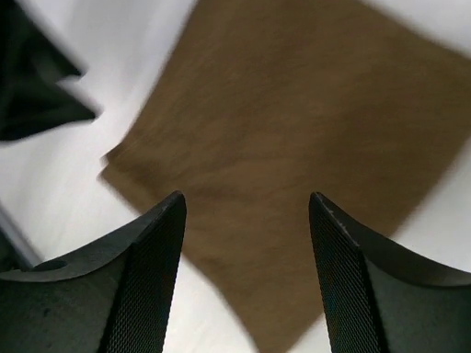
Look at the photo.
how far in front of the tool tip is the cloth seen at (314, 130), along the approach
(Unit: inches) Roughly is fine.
4

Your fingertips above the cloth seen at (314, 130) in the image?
No

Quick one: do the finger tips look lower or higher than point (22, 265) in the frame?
Higher

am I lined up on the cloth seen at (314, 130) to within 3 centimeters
No

